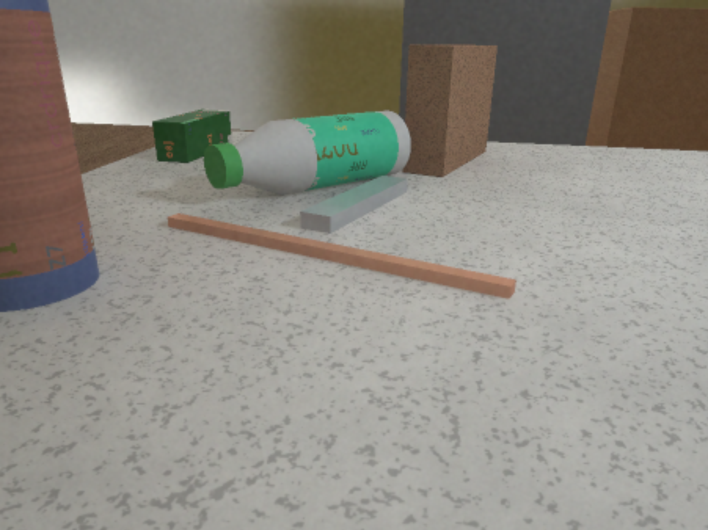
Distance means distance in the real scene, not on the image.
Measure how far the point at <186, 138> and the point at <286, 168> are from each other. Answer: Roughly 17.0 cm.
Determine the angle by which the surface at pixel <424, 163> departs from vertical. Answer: Roughly 0°.
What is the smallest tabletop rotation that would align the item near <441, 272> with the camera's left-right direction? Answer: Roughly 28°.
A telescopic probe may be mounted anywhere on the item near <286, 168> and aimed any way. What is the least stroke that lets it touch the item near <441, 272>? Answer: Roughly 4.2 cm.
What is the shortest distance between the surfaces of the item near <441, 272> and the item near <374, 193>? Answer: Roughly 3.1 cm.
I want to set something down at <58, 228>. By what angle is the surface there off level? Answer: Roughly 90°.
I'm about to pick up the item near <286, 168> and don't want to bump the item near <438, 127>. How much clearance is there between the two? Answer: Roughly 1.5 cm.
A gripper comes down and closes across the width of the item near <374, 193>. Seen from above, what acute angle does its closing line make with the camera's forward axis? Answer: Roughly 62°.
